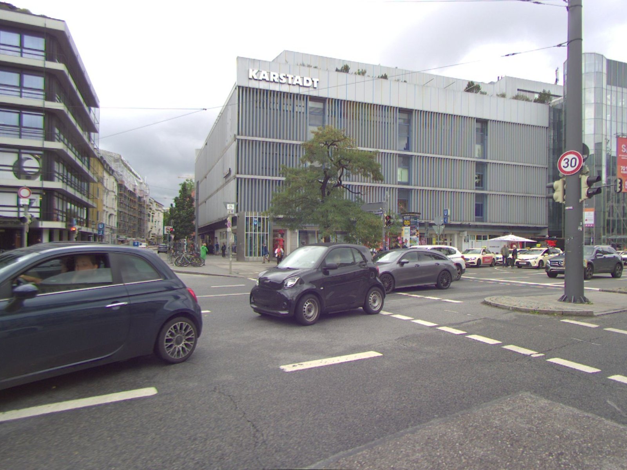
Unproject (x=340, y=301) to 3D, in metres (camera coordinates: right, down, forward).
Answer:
(0.57, 1.33, 8.02)

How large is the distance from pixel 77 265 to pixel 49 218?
39.5 m

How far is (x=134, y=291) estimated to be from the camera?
456 cm

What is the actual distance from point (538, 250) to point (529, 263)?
1.72 meters

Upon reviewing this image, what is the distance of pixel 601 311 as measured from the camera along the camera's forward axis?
8507mm

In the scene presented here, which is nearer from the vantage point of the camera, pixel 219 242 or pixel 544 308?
pixel 544 308

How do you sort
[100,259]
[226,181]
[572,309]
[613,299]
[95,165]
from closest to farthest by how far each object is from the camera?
[100,259] < [572,309] < [613,299] < [226,181] < [95,165]

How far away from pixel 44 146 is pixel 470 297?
39.4m

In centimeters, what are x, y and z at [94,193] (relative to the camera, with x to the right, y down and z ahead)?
(-3552, -651, 6223)

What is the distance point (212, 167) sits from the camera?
55332 mm

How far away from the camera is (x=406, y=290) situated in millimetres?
13293

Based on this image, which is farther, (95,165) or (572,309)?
(95,165)

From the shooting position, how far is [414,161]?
47665 millimetres

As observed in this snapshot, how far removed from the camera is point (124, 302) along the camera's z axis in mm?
4329

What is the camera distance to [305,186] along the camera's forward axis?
978 inches

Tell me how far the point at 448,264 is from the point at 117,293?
39.5 ft

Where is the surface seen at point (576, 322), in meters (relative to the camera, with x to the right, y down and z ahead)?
(5.01, 1.61, 7.38)

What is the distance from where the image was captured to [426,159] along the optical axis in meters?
48.0

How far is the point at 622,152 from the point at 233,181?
5013 cm

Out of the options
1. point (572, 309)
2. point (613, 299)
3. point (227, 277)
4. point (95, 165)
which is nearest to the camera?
point (572, 309)

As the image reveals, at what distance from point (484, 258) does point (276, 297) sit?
2701 centimetres

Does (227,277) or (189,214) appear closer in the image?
(227,277)

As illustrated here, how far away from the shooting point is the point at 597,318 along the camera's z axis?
25.5ft
